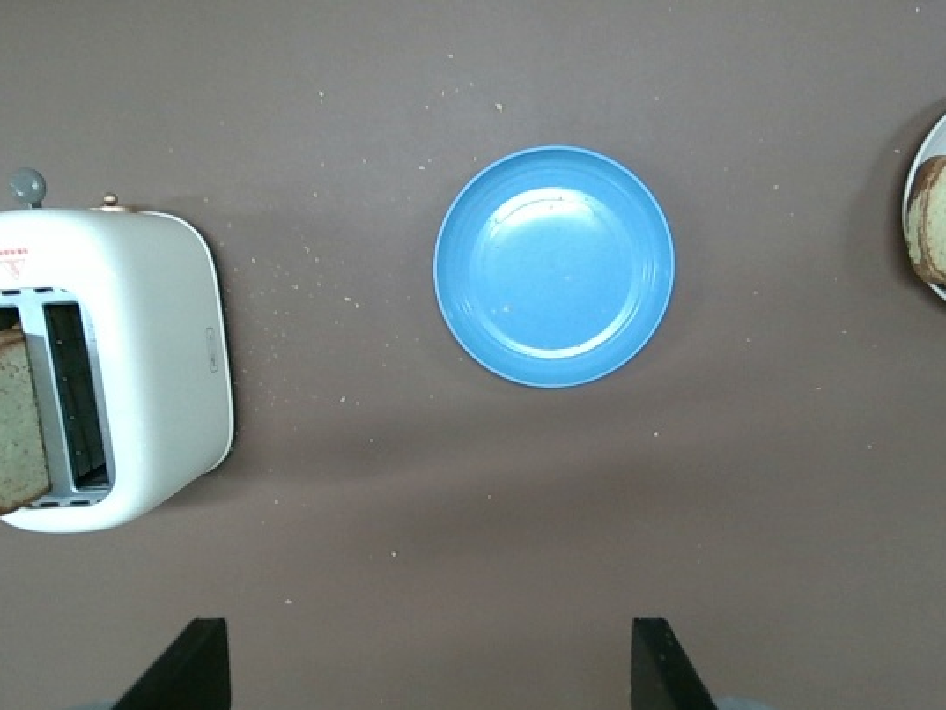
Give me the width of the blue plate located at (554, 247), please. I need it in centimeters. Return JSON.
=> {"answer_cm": 19.8}
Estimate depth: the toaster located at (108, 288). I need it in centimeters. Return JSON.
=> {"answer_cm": 44.3}
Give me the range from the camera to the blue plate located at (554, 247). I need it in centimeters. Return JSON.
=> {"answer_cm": 57.9}
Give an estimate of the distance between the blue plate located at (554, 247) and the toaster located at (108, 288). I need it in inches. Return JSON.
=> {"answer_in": 13.3}
